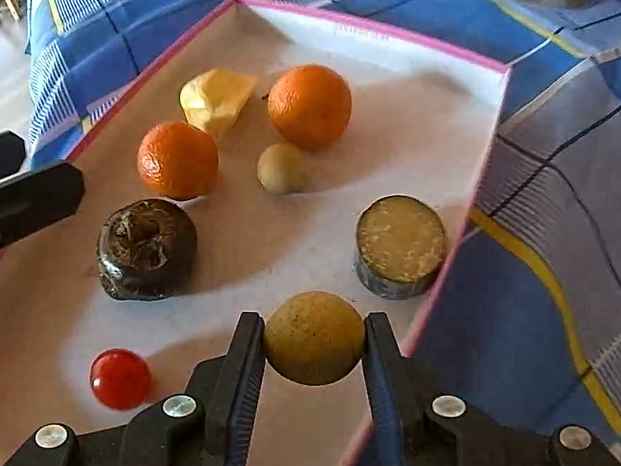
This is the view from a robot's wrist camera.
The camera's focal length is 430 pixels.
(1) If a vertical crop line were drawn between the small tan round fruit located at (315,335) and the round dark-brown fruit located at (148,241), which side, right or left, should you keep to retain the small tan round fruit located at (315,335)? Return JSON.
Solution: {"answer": "right"}
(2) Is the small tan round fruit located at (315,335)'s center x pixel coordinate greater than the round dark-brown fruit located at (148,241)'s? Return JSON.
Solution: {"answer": "yes"}
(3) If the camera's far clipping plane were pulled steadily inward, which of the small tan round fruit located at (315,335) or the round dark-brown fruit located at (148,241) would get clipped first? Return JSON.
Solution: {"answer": "the round dark-brown fruit"}
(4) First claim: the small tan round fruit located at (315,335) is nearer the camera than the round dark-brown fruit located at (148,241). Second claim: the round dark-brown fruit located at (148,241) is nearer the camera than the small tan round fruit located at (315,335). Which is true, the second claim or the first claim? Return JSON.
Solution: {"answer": "the first claim"}
